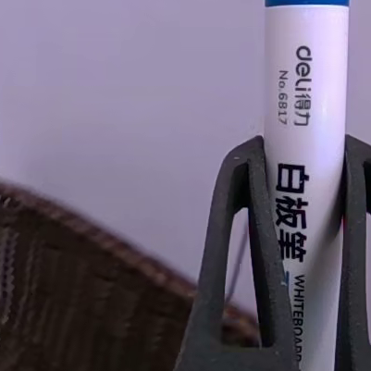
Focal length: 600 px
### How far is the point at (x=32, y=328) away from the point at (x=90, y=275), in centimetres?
~7.9 centimetres.

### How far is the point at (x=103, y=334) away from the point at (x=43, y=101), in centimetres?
~14.9 centimetres.

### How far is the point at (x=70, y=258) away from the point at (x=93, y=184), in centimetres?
~4.8 centimetres.

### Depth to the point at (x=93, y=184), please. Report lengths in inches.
~14.9 inches.

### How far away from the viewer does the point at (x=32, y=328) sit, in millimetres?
~422 millimetres.

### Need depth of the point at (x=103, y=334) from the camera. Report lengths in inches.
~14.8 inches.

